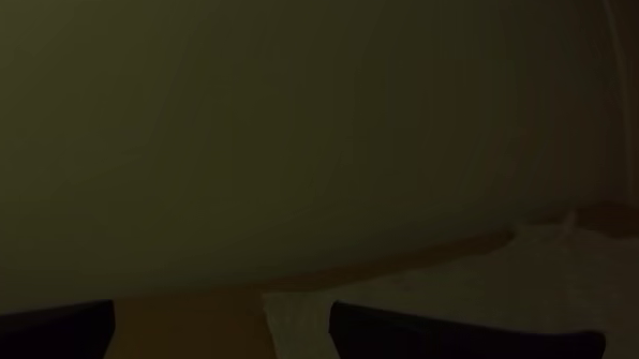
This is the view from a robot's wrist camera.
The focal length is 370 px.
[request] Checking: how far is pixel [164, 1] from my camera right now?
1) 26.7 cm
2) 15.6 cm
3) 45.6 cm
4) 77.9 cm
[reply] 3) 45.6 cm
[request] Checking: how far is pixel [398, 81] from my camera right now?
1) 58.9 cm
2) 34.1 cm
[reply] 1) 58.9 cm
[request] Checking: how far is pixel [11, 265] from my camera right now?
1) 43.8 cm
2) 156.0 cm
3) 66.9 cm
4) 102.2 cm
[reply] 1) 43.8 cm
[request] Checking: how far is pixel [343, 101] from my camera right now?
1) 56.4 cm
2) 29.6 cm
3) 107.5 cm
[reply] 1) 56.4 cm
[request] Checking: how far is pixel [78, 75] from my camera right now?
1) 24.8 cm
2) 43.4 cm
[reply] 2) 43.4 cm
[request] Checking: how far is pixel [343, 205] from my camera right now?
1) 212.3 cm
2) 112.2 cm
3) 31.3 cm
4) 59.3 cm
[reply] 4) 59.3 cm
